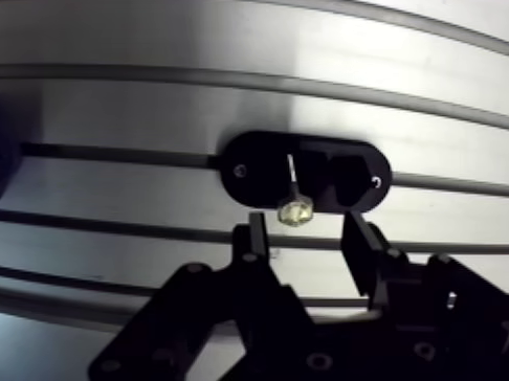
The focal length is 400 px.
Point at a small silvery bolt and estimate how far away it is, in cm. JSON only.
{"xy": [296, 205], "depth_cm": 19.3}
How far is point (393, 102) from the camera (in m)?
0.230
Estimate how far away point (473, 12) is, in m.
0.201
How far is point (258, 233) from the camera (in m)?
0.156
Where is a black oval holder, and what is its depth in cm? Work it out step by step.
Position in the image: (342, 167)
Opposite edges: (219, 166), (392, 180)
Span in the image = √((392 − 219)² + (180 − 166)²) = 174 px
Actual span ≈ 10.5 cm
Depth = focal length × actual span / span in the image = 400 × 10.5 / 174 = 24.1 cm
